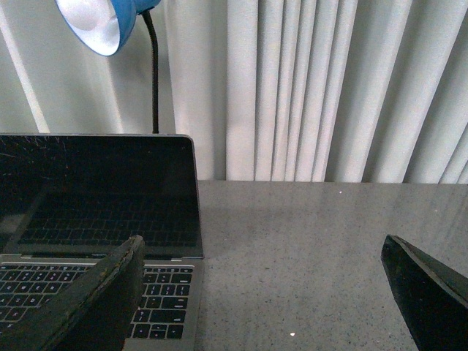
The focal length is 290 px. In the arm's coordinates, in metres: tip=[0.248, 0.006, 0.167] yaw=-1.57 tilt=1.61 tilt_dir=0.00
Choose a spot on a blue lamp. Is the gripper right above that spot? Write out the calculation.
Blue lamp: at (99, 22)
Going straight down, the gripper lands: below the image
Offset right in the image: about -0.177 m
Offset up in the image: about 0.330 m
Image right, in the arm's axes = (cos(yaw), sin(yaw)) = (cos(-1.57), sin(-1.57)) = (0.001, -1.000)
Image up, in the arm's axes = (-sin(yaw), cos(yaw)) = (1.000, 0.001)
Move = offset right * image right + offset up * image up = -0.177 * (0.001, -1.000) + 0.330 * (1.000, 0.001) = (0.330, 0.177) m
Goal = tip + move = (0.248, 0.006) + (0.330, 0.177) = (0.578, 0.183) m
Length of the move = sqrt(0.330^2 + 0.177^2) = 0.374 m
Lined up (within 0.02 m)? 0.374 >= 0.02, so no
